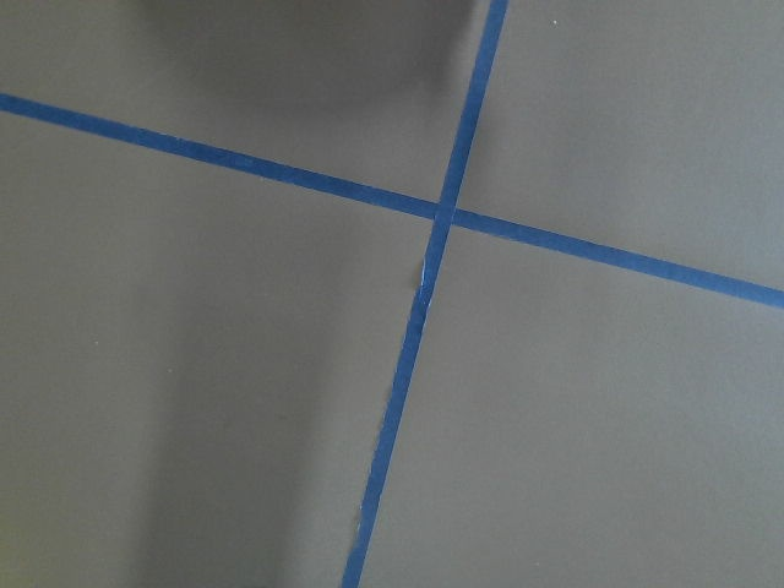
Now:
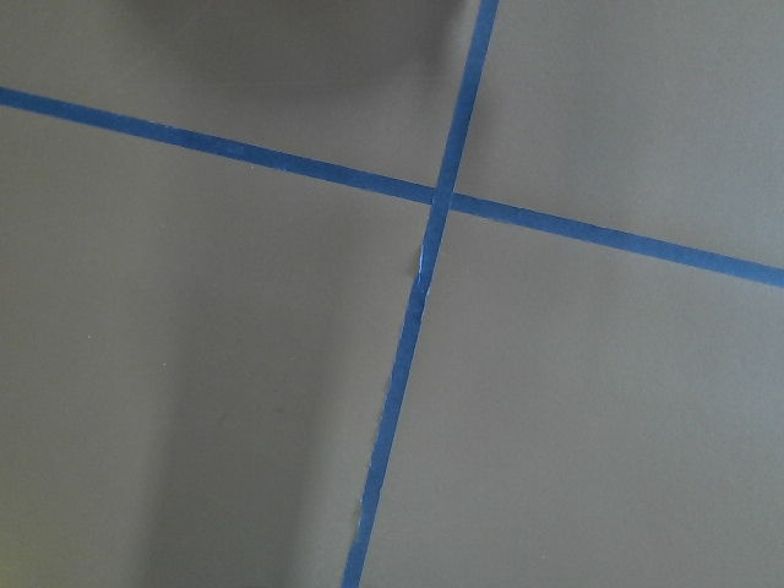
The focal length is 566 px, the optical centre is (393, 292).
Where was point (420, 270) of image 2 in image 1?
[422, 282]
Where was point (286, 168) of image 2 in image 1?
[293, 181]
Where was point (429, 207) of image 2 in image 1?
[431, 222]
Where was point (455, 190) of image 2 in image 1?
[457, 206]
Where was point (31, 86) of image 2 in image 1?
[43, 96]
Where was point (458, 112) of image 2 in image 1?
[461, 130]
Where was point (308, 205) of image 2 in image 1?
[314, 217]
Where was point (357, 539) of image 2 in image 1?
[356, 545]
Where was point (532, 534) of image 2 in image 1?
[527, 542]
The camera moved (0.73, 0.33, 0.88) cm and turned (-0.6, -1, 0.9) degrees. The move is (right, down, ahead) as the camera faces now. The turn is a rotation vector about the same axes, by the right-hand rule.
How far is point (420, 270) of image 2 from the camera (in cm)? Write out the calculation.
Same point in image 1: (422, 282)
Lens distortion: small
Without the rotation = (422, 282) rotated by (0.6, 1, -0.9) degrees = (432, 276)
Shift in x = 432 − 420 = 12 px
Pixels from centre = 432 − 393 = 39 px
Depth = (focal length × move right − pixels from centre × move ahead) ÷ shift = (566 × 0.73 − 39 × 0.88) ÷ 12 = (413.18 − 34.32) ÷ 12 = 378.86 ÷ 12 = 31.6 cm
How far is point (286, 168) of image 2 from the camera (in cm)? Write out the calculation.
Same point in image 1: (293, 181)
Lens distortion: small
Without the rotation = (293, 181) rotated by (0.6, 1, -0.9) degrees = (301, 177)
Shift in x = 301 − 286 = 15 px
Pixels from centre = 301 − 393 = -92 px
Depth = (focal length × move right − pixels from centre × move ahead) ÷ shift = (566 × 0.73 − (-92) × 0.88) ÷ 15 = (413.18 − (-80.96)) ÷ 15 = 494.14 ÷ 15 = 32.9 cm
